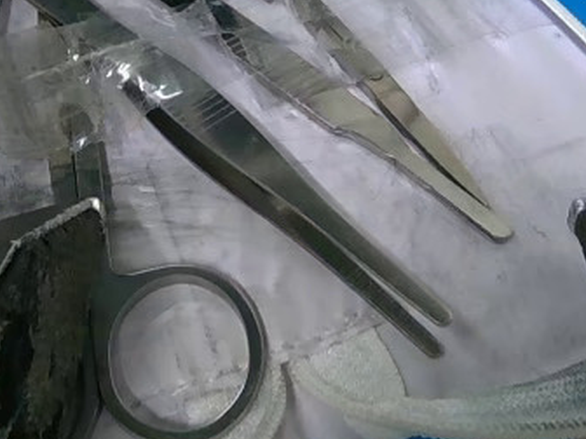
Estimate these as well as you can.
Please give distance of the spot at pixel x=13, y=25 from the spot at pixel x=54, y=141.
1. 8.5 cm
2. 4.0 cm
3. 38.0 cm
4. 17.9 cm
2
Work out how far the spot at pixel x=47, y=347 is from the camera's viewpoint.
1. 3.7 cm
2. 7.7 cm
2
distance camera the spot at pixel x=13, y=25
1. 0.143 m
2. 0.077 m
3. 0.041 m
1
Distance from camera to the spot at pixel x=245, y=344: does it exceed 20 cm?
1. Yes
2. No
2
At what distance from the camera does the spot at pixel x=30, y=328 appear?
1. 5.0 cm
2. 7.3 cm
2
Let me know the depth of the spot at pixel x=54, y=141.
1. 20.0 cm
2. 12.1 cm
2
